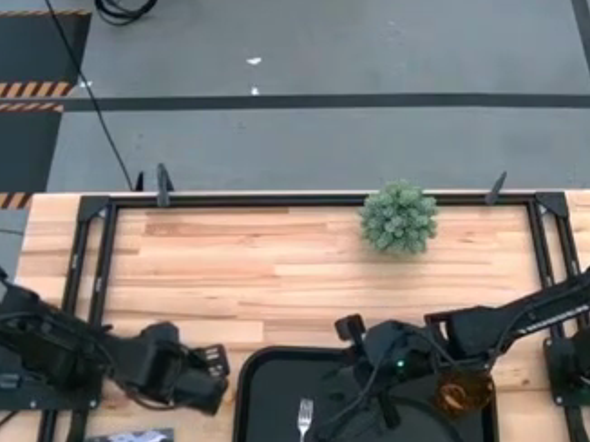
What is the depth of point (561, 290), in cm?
70.1
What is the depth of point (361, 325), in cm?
87.3
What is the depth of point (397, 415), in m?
0.862
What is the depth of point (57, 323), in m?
0.710
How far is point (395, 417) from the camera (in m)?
0.856
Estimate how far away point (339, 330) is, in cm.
85.2
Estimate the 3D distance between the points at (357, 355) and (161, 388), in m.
0.287
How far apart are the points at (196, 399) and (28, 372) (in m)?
0.276
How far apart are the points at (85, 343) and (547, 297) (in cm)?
58.2
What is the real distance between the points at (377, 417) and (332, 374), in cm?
10.1
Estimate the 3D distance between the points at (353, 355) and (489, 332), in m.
0.205
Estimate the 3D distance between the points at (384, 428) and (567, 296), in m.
0.314
